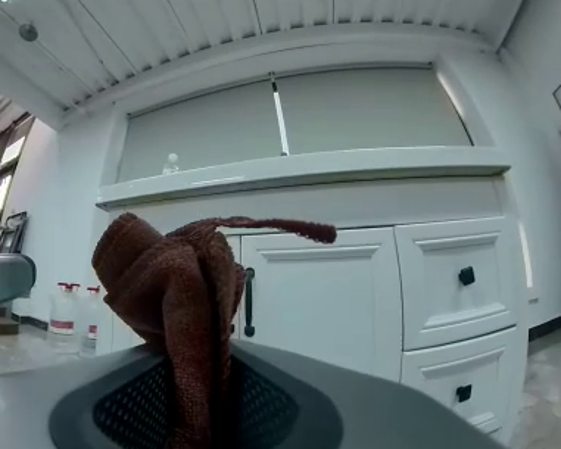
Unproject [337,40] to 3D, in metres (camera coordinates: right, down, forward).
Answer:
(0.668, -1.747, 1.891)

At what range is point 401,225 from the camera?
0.44 m

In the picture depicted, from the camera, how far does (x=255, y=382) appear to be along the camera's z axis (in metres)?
0.07

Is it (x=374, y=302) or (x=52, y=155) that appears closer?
(x=374, y=302)

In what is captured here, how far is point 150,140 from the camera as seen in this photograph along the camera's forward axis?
6.687 ft

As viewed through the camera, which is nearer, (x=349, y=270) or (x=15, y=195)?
(x=349, y=270)

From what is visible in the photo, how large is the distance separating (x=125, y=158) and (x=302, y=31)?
2292 millimetres

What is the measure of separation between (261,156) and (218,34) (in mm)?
1396

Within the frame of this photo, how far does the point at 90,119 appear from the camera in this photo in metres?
2.00

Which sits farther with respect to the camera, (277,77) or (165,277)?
(277,77)

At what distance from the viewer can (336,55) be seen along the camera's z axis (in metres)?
2.02

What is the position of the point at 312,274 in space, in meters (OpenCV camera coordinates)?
(0.062, 0.093, 0.426)

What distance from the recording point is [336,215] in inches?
17.75

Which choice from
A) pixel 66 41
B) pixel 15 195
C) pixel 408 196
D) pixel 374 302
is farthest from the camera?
pixel 15 195

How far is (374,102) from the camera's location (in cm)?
197.2

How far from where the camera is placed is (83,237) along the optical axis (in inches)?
60.56

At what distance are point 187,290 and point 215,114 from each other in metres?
2.35

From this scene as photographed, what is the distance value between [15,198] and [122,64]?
2.67 m

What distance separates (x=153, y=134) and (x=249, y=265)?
233.4cm

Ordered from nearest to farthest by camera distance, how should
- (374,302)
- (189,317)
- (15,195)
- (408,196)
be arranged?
(189,317)
(374,302)
(408,196)
(15,195)

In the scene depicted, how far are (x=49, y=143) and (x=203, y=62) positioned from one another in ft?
8.53

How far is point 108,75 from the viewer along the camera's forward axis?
183.1cm

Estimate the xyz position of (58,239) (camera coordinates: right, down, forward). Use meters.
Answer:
(-2.259, 0.147, 1.550)
